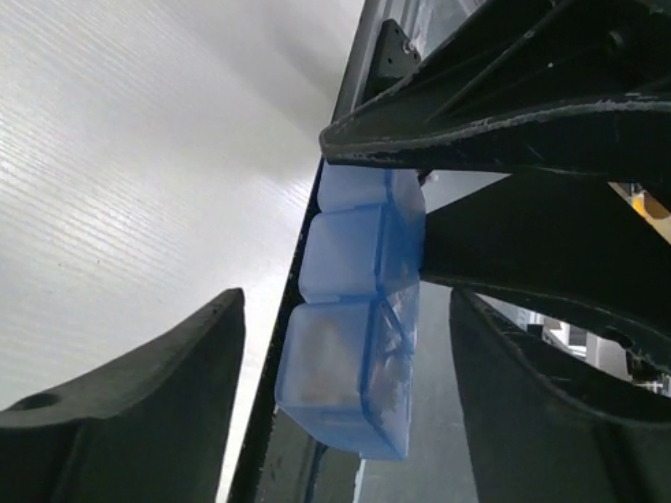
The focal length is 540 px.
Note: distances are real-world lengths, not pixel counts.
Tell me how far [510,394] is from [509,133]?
55 millimetres

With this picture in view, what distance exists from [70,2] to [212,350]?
27.4 cm

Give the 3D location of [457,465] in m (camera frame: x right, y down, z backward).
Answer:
(0.144, 0.252, -0.630)

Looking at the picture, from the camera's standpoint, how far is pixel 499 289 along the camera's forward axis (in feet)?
0.50

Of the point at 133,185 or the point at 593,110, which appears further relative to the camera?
the point at 133,185

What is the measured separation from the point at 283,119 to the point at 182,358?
0.36 m

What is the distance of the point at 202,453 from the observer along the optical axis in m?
0.11

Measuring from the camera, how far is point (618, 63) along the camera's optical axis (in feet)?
0.38

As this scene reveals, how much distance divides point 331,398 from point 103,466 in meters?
0.06

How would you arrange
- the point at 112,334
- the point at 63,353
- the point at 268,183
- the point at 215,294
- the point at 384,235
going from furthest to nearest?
the point at 268,183 → the point at 215,294 → the point at 112,334 → the point at 63,353 → the point at 384,235

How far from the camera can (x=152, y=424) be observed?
81 mm

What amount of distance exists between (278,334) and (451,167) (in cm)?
30.7

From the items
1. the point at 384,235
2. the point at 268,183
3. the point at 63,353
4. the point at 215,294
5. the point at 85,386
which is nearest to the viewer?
the point at 85,386

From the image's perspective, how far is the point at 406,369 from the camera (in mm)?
142

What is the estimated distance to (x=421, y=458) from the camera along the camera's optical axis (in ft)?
1.87

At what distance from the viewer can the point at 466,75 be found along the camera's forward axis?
14.2cm

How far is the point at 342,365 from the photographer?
119 mm

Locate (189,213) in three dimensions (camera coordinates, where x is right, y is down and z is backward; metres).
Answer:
(-0.096, -0.025, -0.355)

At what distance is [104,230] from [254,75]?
0.17 meters

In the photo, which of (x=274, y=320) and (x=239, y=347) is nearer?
(x=239, y=347)

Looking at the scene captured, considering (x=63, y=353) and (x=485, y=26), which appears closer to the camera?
(x=485, y=26)

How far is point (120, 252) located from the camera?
1.041 ft

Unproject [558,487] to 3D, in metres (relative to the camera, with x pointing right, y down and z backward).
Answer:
(0.028, 0.030, -0.068)
